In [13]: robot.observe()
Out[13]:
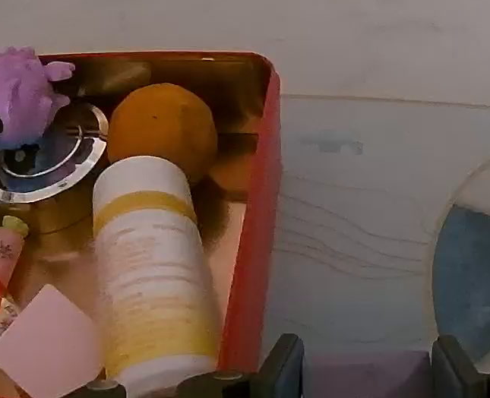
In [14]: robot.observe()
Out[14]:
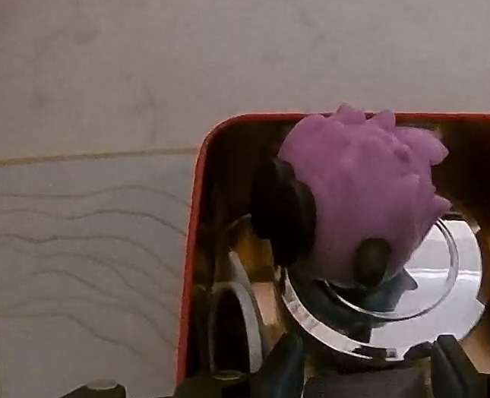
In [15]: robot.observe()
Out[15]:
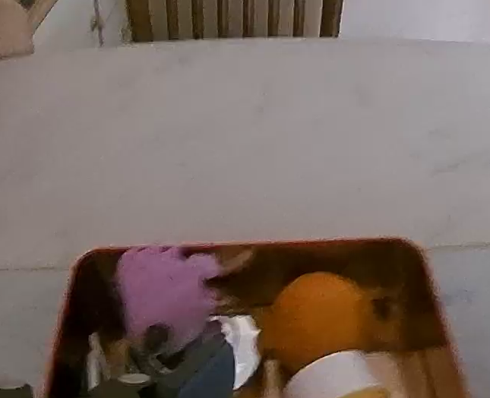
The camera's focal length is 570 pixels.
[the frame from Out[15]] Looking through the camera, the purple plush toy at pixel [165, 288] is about 0.25 m away.
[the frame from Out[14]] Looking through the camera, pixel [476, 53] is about 0.30 m away.
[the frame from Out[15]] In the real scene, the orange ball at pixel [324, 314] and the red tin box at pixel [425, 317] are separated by 0.05 m, point to point.
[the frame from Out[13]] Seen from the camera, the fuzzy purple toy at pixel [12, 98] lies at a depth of 0.25 m.
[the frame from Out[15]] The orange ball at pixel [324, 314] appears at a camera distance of 0.26 m.
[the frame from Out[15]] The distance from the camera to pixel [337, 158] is 0.44 m.
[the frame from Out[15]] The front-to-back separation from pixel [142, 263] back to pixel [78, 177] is 0.18 m.
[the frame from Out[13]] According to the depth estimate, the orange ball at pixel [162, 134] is 0.25 m from the camera.
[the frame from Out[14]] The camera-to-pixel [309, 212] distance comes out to 0.15 m.
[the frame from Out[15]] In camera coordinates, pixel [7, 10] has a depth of 0.59 m.
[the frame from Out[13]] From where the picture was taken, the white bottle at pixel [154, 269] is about 0.20 m away.
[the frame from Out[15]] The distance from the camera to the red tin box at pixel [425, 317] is 0.27 m.
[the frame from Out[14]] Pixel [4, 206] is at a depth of 0.25 m.
